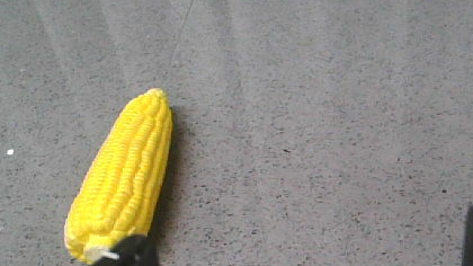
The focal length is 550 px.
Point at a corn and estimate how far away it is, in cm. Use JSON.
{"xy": [112, 207], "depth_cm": 33.7}
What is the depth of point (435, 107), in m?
0.48
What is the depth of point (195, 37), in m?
0.61
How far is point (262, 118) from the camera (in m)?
0.48
